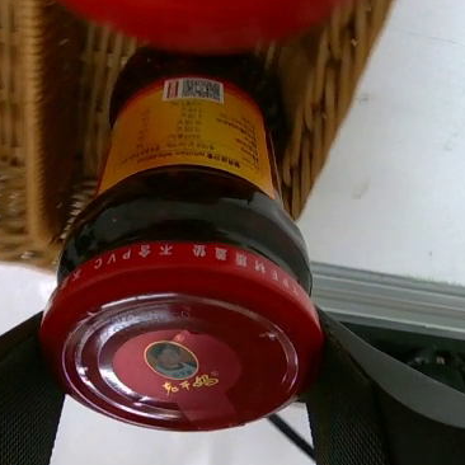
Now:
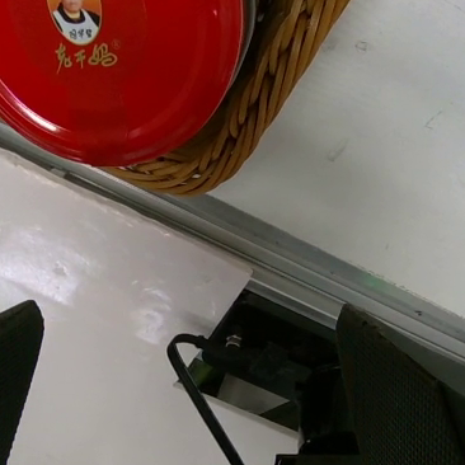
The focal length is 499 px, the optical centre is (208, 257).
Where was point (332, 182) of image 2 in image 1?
[363, 215]
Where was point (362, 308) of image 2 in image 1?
[418, 304]
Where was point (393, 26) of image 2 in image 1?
[390, 73]
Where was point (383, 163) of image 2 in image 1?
[409, 188]
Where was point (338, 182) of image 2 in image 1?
[369, 213]
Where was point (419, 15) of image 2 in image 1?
[415, 58]
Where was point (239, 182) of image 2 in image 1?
hidden
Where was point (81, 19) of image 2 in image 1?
moved
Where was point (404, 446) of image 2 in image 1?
on the gripper
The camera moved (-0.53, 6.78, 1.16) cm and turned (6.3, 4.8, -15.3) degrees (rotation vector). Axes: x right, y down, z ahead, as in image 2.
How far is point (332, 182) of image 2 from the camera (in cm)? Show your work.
In image 1: (363, 215)
Lens distortion: small
With the camera's turn undone = (363, 215) rotated by (-6.3, -4.8, 15.3) degrees = (317, 306)
Parallax in y = 306 - 182 = 124 px
Pixels from centre = 306 - 257 = 49 px
Depth = (focal length * move down - pixels from centre * move ahead) / parallax = (499 * 6.78 - 49 * 1.16) / 124 = (3383.22 - 56.84) / 124 = 3326.38 / 124 = 26.8 cm
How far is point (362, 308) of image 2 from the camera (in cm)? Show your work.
In image 1: (418, 304)
Lens distortion: small
With the camera's turn undone = (418, 304) rotated by (-6.3, -4.8, 15.3) degrees = (348, 406)
Parallax in y = 406 - 308 = 98 px
Pixels from centre = 406 - 257 = 149 px
Depth = (focal length * move down - pixels from centre * move ahead) / parallax = (499 * 6.78 - 149 * 1.16) / 98 = (3383.22 - 172.84) / 98 = 3210.38 / 98 = 32.8 cm
